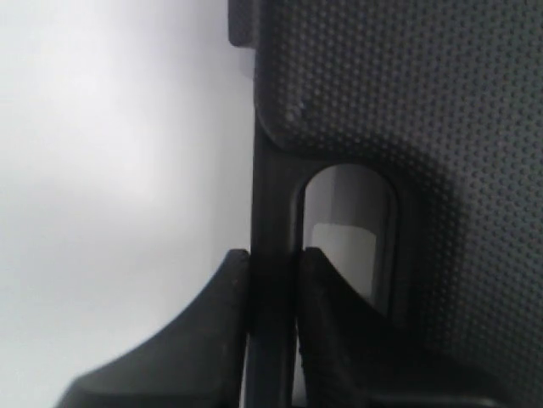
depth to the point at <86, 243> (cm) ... 16.9
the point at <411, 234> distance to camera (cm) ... 10.6
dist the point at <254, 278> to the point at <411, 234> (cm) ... 4.3
